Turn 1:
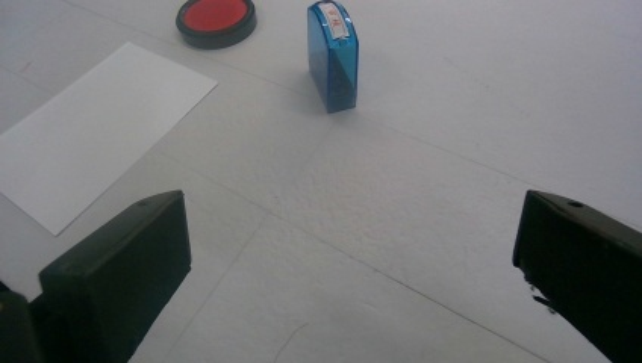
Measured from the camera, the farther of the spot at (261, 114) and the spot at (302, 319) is the spot at (261, 114).
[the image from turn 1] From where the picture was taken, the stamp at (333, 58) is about 195 mm away.
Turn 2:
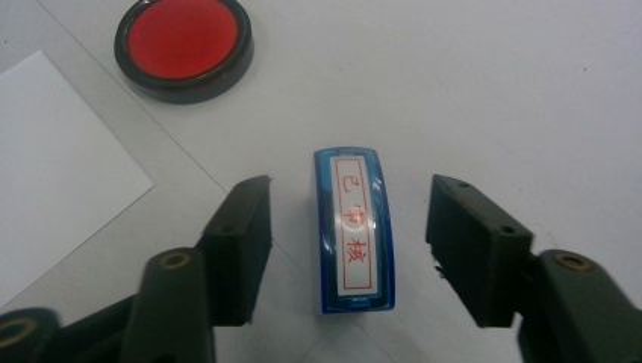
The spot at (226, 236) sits 69 mm from the camera.
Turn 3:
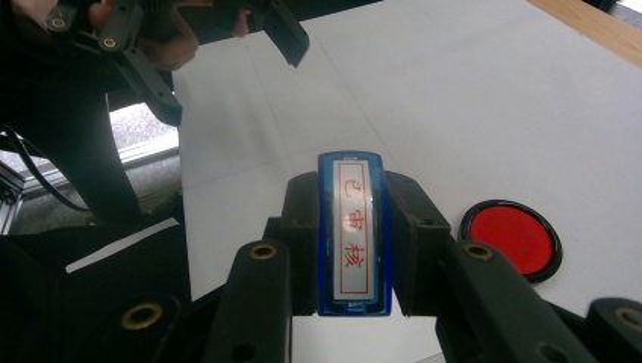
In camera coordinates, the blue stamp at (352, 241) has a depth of 84 mm.
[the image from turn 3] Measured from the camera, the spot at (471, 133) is 324 mm away.
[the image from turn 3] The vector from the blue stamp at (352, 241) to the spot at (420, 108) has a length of 301 mm.
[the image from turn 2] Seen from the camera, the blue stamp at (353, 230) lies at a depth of 85 mm.
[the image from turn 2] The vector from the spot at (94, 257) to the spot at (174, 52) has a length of 102 mm.
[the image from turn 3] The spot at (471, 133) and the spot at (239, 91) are 265 mm apart.
